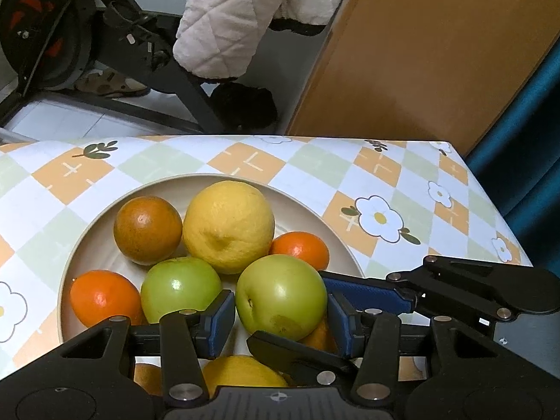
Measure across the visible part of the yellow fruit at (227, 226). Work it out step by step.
True size ≈ 5.4 cm
Edges: (189, 253), (266, 200)
Apparent size = √((266 − 189)² + (253 − 200)²) = 93 px
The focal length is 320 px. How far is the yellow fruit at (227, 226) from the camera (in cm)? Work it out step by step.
Depth = focal length × true size / apparent size = 320 × 5.4 / 93 = 18.6 cm
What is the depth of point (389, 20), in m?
0.36
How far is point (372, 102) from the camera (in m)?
0.47
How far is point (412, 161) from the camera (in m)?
0.39
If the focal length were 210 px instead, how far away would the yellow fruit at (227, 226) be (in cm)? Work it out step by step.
Depth = focal length × true size / apparent size = 210 × 5.4 / 93 = 12.2 cm
